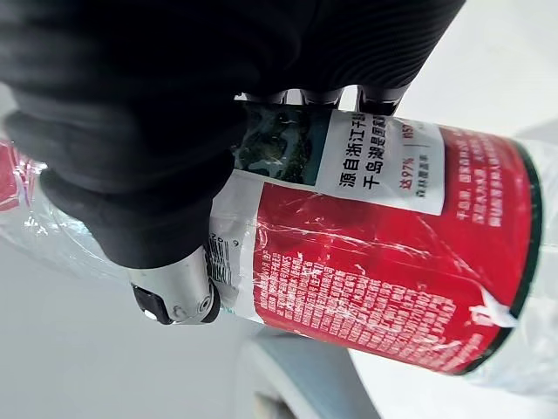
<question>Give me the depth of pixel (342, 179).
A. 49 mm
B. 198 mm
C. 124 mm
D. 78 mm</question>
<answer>D.</answer>
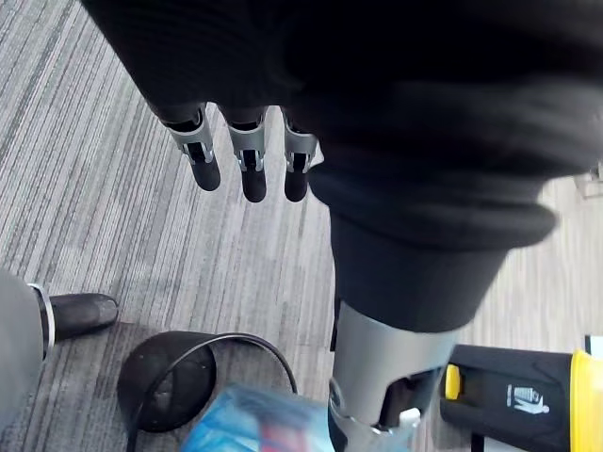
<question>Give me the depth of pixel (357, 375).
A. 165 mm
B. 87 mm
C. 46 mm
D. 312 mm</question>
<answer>B.</answer>
